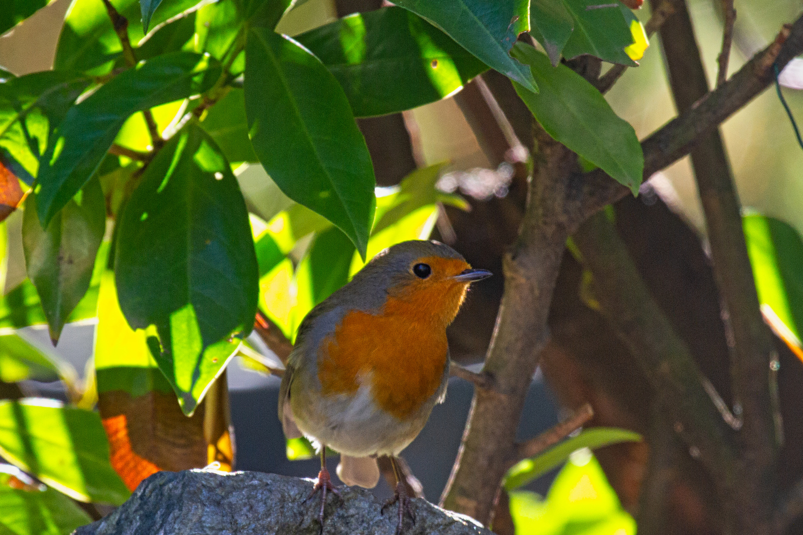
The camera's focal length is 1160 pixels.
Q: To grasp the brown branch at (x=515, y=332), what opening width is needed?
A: 2.0 centimetres
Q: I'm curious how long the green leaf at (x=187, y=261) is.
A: 10.0 centimetres
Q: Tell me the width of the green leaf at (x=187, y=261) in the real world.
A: 5.0 centimetres
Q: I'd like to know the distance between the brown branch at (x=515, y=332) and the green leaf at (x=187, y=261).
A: 13.7 centimetres
